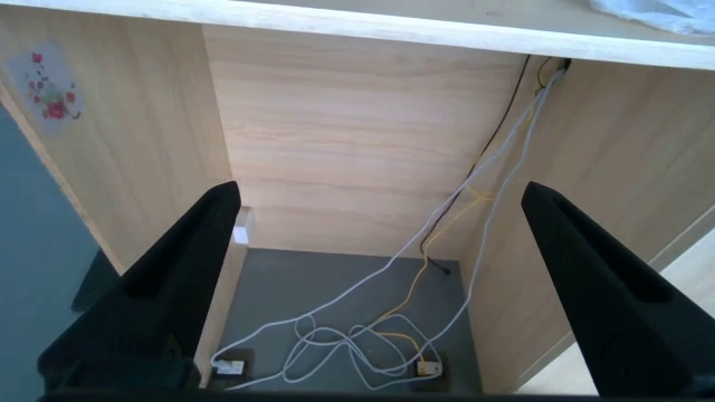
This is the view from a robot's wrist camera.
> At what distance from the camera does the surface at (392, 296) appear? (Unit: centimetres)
120
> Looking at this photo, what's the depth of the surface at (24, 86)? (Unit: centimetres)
34
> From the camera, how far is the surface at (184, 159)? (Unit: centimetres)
72
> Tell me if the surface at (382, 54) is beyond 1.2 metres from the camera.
no
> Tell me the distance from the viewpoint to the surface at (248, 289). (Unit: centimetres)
117
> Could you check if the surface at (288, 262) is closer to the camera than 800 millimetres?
no
